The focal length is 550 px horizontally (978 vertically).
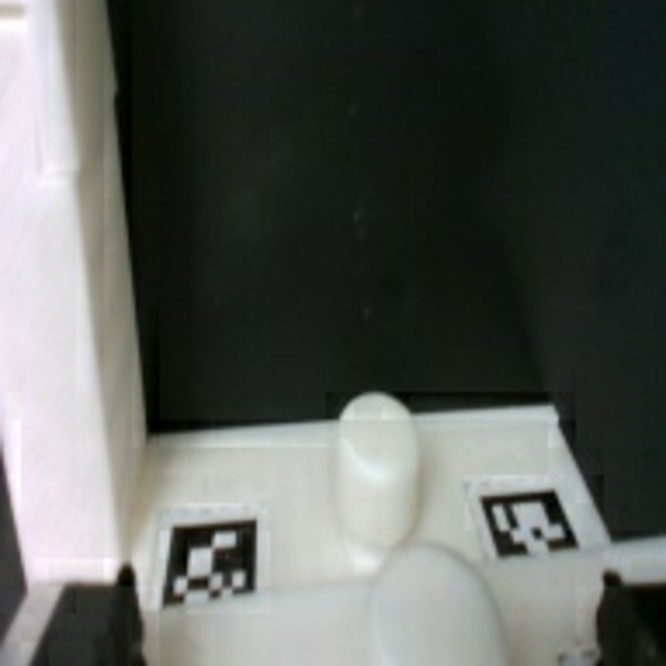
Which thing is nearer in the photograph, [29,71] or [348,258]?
[29,71]

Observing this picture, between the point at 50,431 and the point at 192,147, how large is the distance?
0.046 m

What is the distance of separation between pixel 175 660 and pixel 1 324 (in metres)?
0.049

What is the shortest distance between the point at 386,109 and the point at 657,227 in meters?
0.076

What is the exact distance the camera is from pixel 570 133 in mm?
136

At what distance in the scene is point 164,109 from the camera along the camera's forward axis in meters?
0.125

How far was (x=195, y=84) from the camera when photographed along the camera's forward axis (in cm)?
12.5

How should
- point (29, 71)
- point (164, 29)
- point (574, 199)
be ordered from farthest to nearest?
point (574, 199)
point (164, 29)
point (29, 71)

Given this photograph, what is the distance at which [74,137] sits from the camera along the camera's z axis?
3.89 inches

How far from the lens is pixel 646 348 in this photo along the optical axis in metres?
0.156

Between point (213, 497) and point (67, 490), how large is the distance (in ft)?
0.118

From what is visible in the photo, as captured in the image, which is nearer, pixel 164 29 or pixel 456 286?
pixel 164 29

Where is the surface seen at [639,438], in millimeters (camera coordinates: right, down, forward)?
(92, 18, 164)

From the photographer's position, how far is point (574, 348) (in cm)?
15.3

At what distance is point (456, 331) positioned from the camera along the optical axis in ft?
0.488

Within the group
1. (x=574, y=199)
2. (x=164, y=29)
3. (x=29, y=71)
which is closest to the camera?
(x=29, y=71)

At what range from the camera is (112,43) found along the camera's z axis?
12.0cm

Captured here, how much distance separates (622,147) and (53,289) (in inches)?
5.18

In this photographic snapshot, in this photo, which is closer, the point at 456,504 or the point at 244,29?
the point at 244,29

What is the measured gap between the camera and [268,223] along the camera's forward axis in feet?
0.444

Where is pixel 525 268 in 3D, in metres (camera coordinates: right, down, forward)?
(0.051, -0.010, 0.145)

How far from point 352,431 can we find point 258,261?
0.110 feet

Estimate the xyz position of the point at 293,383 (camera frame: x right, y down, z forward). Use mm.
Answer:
(-11, 8, 149)
